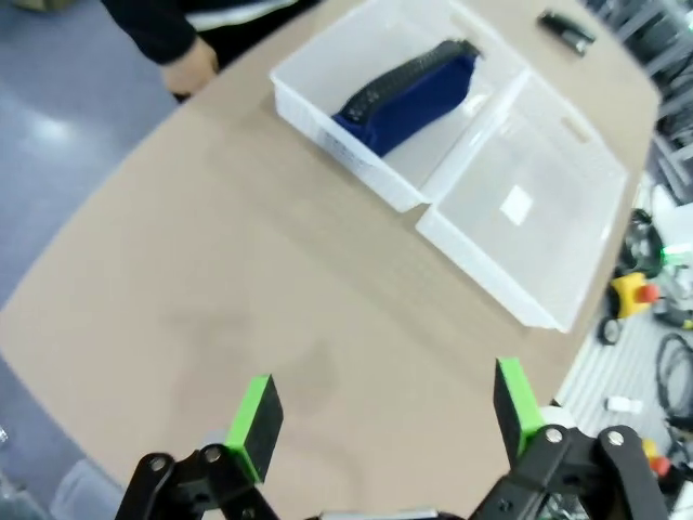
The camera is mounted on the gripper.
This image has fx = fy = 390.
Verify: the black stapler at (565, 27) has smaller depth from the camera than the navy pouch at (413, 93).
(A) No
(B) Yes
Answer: (A)
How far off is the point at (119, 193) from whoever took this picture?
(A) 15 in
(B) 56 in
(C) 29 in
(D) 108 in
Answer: (A)
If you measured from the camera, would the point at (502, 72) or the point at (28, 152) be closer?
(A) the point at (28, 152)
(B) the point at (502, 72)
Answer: (B)
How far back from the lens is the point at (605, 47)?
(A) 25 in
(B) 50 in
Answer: (A)
